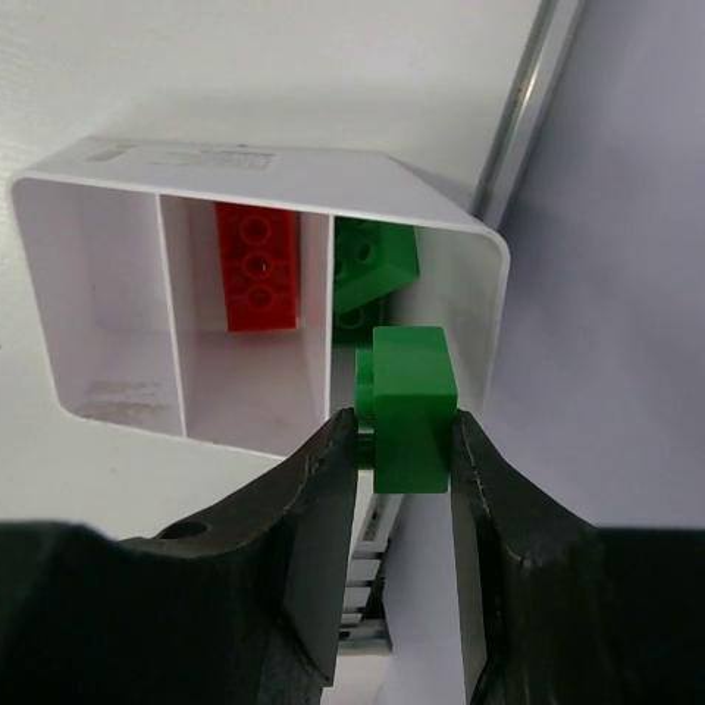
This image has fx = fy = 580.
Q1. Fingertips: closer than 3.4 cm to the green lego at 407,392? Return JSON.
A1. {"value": true}

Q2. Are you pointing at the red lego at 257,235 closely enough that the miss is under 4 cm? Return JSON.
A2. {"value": false}

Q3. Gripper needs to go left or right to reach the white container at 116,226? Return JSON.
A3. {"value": "left"}

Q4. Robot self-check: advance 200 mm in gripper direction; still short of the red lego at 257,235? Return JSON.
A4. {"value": false}

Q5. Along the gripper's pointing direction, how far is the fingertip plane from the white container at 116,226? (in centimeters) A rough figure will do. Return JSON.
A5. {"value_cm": 12}

